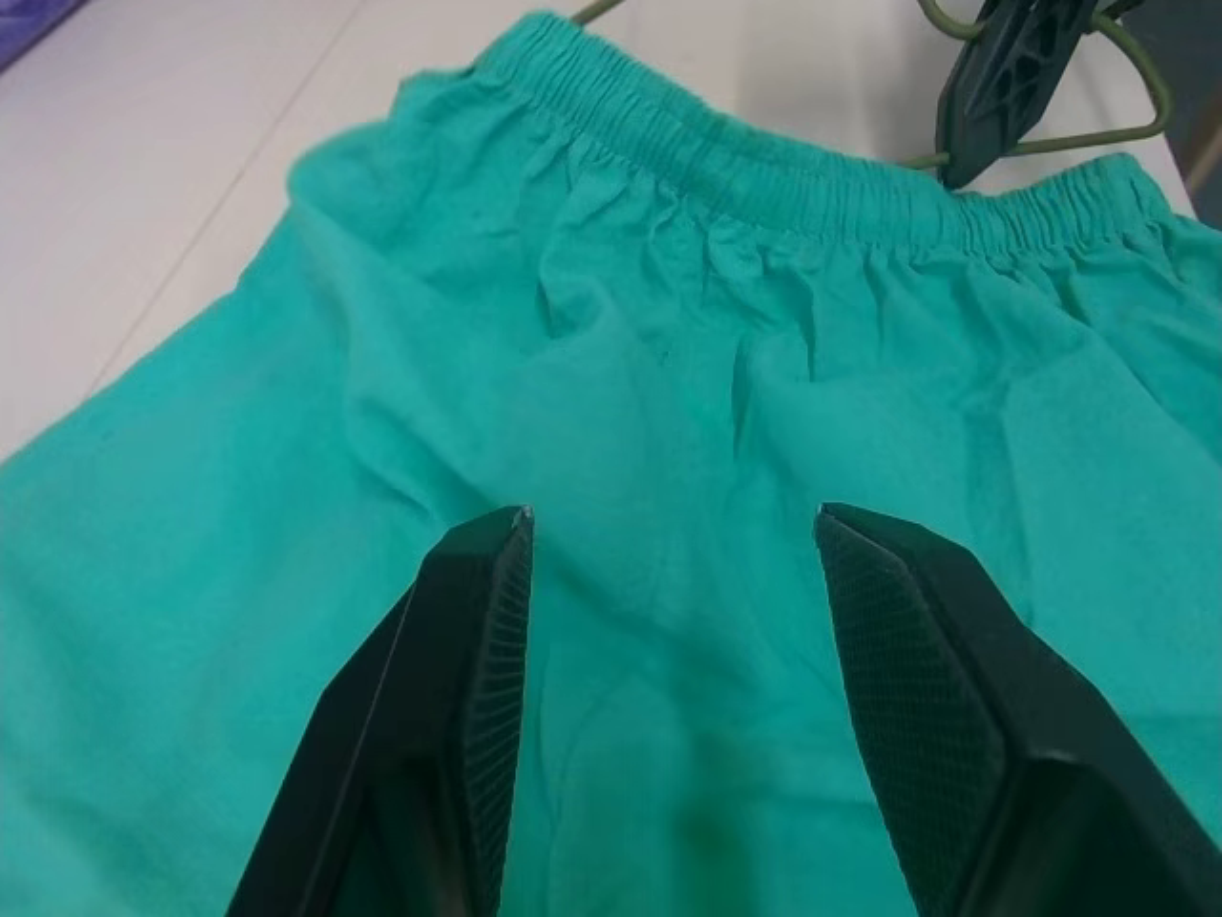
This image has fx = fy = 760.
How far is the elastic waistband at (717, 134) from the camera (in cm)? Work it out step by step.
Actual span: about 20.2 cm
Endpoints: (475, 75), (1120, 234)
Apparent span = sqrt((1120 - 475)^2 + (234 - 75)^2) = 664 px
Distance = focal length * actual span / apparent span = 760 * 20.2 / 664 = 23.1 cm
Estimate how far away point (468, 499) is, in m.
0.171
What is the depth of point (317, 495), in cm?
18.4
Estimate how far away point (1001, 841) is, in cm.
6.2
